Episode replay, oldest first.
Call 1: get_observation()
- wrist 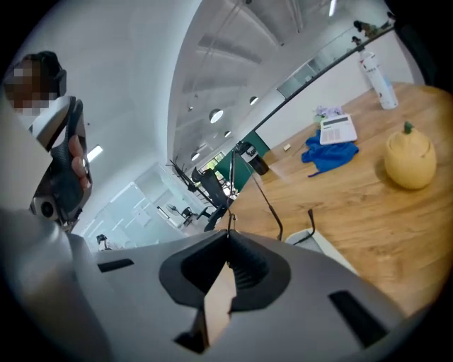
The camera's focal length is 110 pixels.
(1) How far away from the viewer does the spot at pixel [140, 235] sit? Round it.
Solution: 210 centimetres
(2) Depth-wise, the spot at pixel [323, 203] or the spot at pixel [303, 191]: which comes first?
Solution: the spot at pixel [323, 203]
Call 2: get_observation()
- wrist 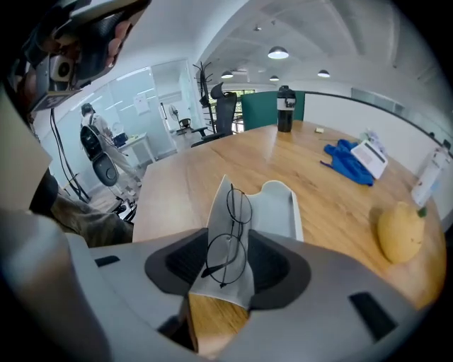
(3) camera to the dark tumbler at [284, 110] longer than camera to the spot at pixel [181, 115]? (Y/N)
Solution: N
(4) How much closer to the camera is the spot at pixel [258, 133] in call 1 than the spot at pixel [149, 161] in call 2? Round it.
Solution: 167 centimetres
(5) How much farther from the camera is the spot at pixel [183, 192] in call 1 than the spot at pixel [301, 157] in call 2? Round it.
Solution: 289 centimetres
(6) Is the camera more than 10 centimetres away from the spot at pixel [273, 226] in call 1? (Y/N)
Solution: Y
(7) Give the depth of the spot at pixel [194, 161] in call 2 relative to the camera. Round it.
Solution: 33 centimetres
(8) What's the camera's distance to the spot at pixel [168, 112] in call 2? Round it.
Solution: 349 centimetres
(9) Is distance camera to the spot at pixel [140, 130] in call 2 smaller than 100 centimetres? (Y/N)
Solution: N
